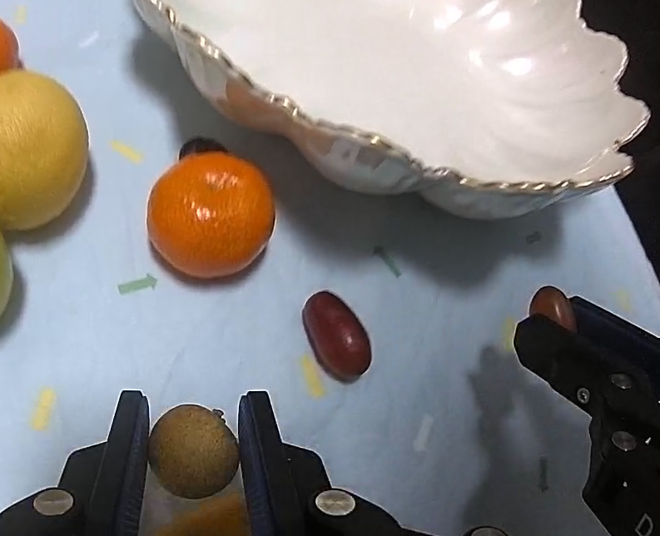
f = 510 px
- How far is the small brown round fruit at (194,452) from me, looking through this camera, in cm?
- 10.7 centimeters.
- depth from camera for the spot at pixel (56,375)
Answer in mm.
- 154 millimeters.
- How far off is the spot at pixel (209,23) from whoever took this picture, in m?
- 0.232 meters.
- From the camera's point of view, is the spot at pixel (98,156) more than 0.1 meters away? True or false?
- True.
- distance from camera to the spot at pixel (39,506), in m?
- 0.065 meters.
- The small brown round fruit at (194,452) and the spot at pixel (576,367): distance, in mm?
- 113 millimeters.
